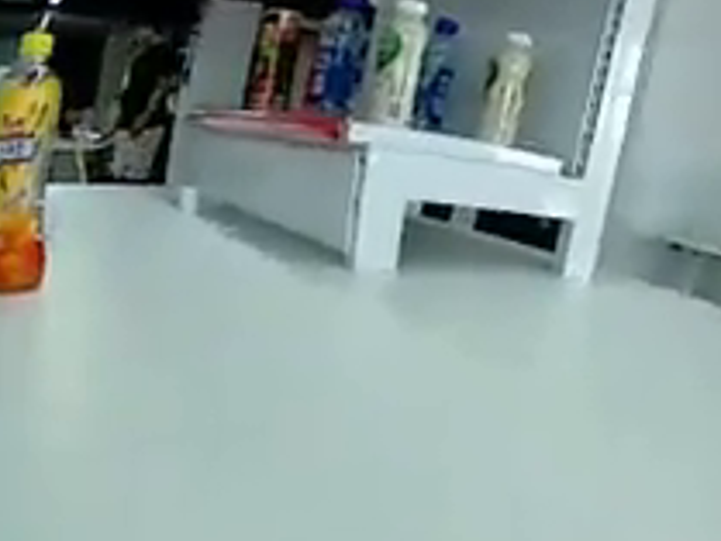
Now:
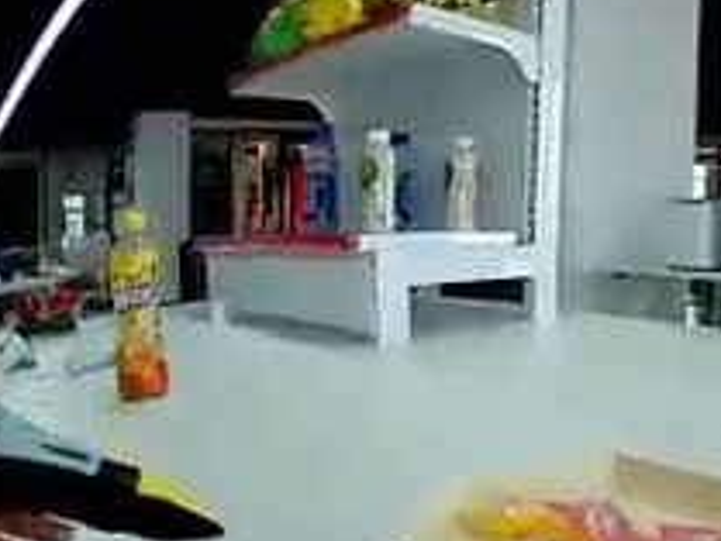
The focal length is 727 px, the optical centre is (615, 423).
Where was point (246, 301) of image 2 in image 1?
[222, 191]
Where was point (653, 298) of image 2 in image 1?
[703, 276]
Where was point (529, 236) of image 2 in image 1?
[578, 167]
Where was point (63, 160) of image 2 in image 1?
[127, 32]
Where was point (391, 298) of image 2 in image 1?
[378, 210]
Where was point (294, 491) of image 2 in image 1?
[38, 521]
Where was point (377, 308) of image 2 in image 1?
[357, 220]
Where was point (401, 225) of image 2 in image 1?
[421, 125]
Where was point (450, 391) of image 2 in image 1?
[408, 356]
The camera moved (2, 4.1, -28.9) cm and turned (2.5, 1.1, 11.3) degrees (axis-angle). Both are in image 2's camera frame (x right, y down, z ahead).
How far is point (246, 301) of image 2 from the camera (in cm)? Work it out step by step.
In image 1: (222, 191)
Lens distortion: too large to triangulate
Depth by eye ~ 131.7 cm
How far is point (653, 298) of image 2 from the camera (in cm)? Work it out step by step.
In image 1: (703, 276)
Lens distortion: small
With the camera's turn undone = (703, 276) rotated by (-2.5, -1.1, -11.3) degrees = (661, 296)
Shift in x = 661 - 653 = 8 px, too small to triangulate
Depth by eye ~ 344.1 cm
